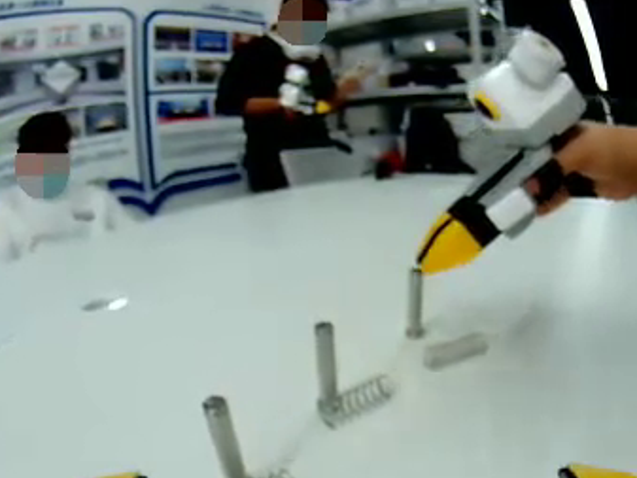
I'm trying to tell which is farther from the camera, the point at (605,380) or the point at (53,310). The point at (53,310)
Given the point at (605,371) and the point at (21,167), return the one closer to the camera. The point at (605,371)
Quick one: depth of the point at (80,167)? A rough figure will do. Don't use digits. Seventy-five inches
Is the camera closer to the point at (229,429) than to the point at (564,407)? Yes
If I drew a straight line from the point at (80,167) to the point at (21,167), how long would it be? A rough figure will do. Don't use digits. Thirty-five inches
